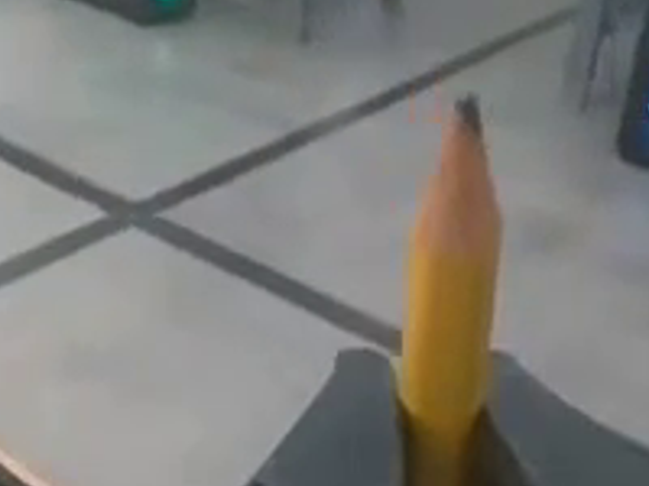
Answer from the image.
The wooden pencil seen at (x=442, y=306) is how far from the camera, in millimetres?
That's 91 mm.
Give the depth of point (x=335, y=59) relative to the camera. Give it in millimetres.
The depth is 3221 mm.
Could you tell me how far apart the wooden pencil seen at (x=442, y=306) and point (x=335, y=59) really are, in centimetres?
My estimate is 318.1 cm.
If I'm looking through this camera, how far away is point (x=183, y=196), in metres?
Roughly 2.416 m from the viewpoint.
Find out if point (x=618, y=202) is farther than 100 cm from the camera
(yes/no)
Yes
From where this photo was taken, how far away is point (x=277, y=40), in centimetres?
Approximately 331.8 cm.
